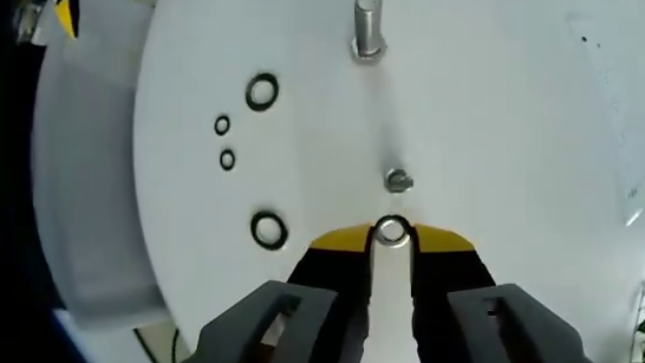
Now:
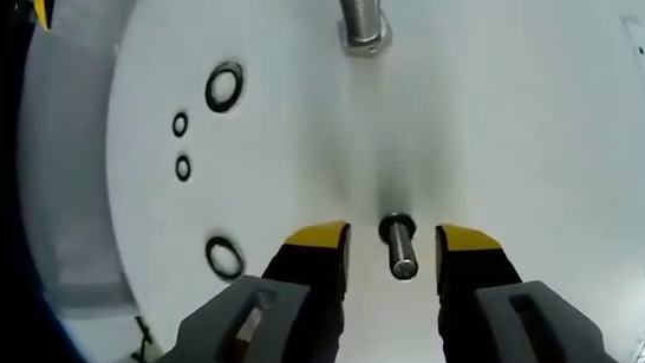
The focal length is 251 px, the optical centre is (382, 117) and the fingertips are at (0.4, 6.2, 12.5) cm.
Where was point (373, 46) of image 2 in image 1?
[376, 56]
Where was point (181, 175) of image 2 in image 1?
[225, 165]
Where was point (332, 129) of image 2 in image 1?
[352, 126]
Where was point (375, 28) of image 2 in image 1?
[377, 42]
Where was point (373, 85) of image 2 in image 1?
[378, 89]
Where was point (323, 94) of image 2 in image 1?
[342, 92]
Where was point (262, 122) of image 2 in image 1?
[298, 116]
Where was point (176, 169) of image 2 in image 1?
[220, 161]
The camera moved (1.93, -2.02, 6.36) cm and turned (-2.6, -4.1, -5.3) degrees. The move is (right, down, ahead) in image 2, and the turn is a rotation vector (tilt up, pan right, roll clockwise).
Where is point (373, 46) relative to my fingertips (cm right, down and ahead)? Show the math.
In image 1: (376, 56)
Lens distortion: small
Corrected for the turn = (376, 56) rotated by (2.6, 4.1, 5.3) degrees = (400, 44)
Shift in x = 400 − 373 = 27 px
Pixels from centre = 400 − 382 = 18 px
Depth = (focal length × move right − pixels from centre × move ahead) / shift = (251 × 1.93 − 18 × 6.36) / 27 = (484.43 − 114.48) / 27 = 369.95 / 27 = 13.7 cm
Right of the camera = (x − centre x) × depth / focal length = (373 − 382) × 13.7 / 251 = -0.5 cm
Down from the camera = (y − centre y) × depth / focal length = (46 − 117) × 13.7 / 251 = -3.9 cm
From the fingertips = (right, down, depth) − fingertips = (-0.5, -3.9, 13.7) − (0.4, 6.2, 12.5) = (-0.9, -10.1, 1.2) cm
If I closed now, would that point be between the fingertips? no
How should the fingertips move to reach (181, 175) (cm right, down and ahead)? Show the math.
In image 1: (225, 165)
Lens distortion: too large to triangulate
Depth by eye ≈ 13.7 cm
Right of the camera ≈ -14.9 cm
Down from the camera ≈ 4.3 cm
From the fingertips = (right, down, depth) − fingertips = (-14.9, 4.3, 13.7) − (0.4, 6.2, 12.5) = (-15.3, -1.9, 1.2) cm
If I closed now, would that point be between the fingertips? no
